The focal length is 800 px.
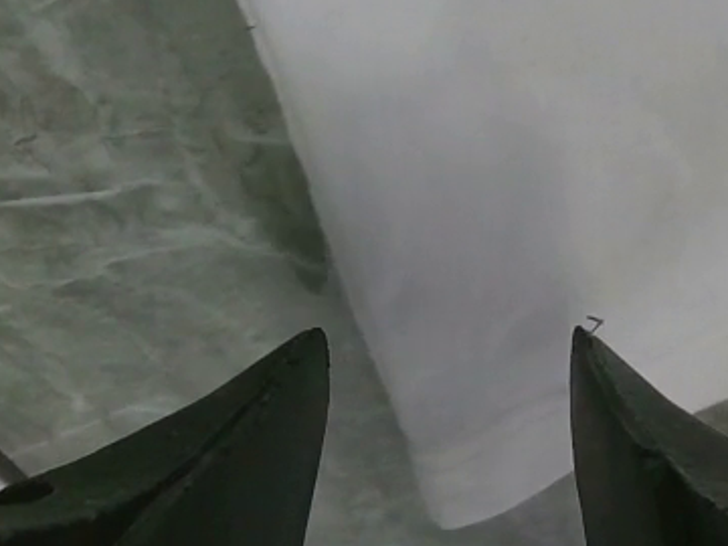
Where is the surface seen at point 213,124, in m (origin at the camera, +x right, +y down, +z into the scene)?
(-0.024, -0.024, 0.134)

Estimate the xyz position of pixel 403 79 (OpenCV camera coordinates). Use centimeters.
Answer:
(0.7, -3.2, 13.0)

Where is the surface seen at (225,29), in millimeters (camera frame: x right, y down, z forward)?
(-21, -37, 124)

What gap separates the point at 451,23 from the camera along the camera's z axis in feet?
0.405

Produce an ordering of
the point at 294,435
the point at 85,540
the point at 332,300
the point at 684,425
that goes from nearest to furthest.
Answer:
the point at 85,540
the point at 684,425
the point at 294,435
the point at 332,300

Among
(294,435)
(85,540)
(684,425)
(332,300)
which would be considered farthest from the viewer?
(332,300)

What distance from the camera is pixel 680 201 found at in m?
0.146

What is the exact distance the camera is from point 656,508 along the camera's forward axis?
72mm

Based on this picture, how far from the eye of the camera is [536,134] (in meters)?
0.137

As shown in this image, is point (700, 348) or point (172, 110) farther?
point (700, 348)

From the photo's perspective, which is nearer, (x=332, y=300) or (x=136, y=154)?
(x=136, y=154)

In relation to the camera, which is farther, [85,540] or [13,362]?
[13,362]

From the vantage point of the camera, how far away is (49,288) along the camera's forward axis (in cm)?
15.5

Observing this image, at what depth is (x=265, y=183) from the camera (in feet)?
0.465

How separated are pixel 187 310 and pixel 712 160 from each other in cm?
10.4

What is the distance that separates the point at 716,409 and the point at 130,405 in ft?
0.440

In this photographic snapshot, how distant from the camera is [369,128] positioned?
5.32 inches

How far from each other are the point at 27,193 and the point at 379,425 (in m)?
0.088

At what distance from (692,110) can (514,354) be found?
0.213ft

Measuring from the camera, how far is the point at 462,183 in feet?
0.468

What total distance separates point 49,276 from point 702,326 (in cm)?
13.0

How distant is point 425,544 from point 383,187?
11.7 centimetres

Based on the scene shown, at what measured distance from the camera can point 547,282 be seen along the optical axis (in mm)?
158
